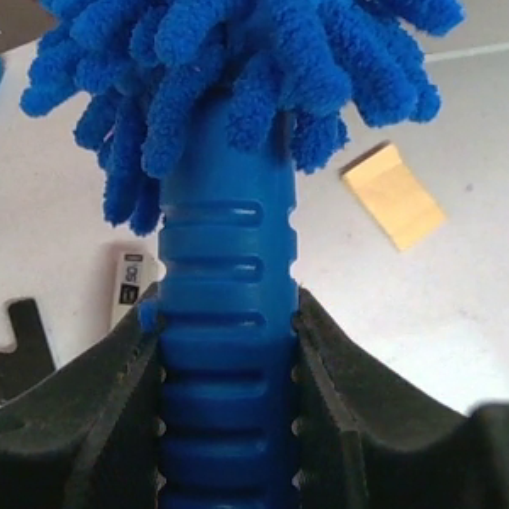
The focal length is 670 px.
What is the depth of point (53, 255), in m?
0.498
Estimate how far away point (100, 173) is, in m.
0.523
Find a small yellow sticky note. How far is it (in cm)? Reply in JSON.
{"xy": [380, 178], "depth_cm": 53.4}
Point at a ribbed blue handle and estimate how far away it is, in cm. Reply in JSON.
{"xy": [229, 508], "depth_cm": 10.1}
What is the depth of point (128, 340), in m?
0.109
